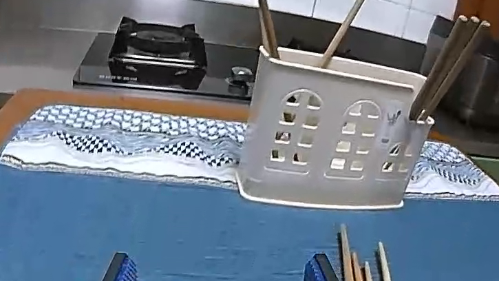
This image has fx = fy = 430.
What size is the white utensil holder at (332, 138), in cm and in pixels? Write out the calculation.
Physical span ≈ 15.5 cm
Edges: (322, 207), (351, 60)
Span in the image = √((351 - 322)² + (207 - 60)²) = 150 px
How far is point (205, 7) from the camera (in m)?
1.122
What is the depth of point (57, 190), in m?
0.379
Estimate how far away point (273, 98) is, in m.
0.376
